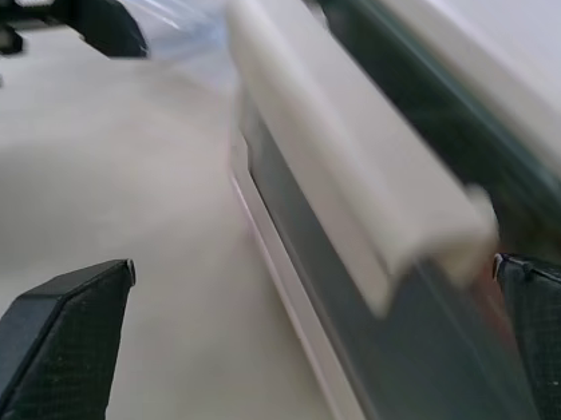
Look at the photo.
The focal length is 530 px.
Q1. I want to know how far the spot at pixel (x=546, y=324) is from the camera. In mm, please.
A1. 82 millimetres

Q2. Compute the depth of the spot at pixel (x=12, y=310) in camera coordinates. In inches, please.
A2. 2.9 inches

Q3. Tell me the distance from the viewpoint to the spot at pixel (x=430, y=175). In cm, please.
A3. 11.4 centimetres

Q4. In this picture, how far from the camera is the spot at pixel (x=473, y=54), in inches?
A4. 5.0 inches

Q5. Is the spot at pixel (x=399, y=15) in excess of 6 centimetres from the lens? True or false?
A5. true

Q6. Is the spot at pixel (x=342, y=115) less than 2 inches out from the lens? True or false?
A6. false

